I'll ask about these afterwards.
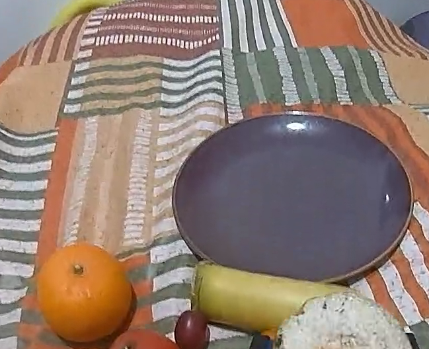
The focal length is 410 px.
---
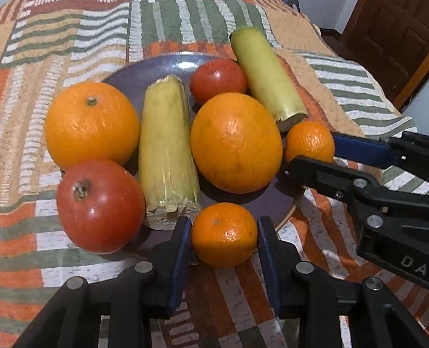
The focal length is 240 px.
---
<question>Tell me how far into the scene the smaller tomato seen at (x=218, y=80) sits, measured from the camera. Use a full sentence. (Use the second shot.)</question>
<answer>The scene depth at the smaller tomato seen at (x=218, y=80) is 6.5 inches.</answer>
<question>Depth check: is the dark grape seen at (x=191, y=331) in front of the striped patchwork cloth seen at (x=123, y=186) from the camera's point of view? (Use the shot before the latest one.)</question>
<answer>yes</answer>
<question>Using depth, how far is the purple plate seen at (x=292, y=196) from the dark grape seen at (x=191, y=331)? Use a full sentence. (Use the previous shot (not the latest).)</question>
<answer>The vector from the purple plate seen at (x=292, y=196) to the dark grape seen at (x=191, y=331) has a length of 5.7 inches.</answer>
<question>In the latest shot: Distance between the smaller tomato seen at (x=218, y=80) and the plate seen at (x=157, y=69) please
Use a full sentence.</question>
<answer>The estimated distance from the plate seen at (x=157, y=69) to the smaller tomato seen at (x=218, y=80) is 2.9 inches.</answer>
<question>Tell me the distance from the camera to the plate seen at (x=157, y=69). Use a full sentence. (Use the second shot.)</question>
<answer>Along the camera's viewing axis, the plate seen at (x=157, y=69) is 7.9 inches out.</answer>
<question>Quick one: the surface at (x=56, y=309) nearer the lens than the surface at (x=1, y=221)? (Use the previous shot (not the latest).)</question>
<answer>yes</answer>
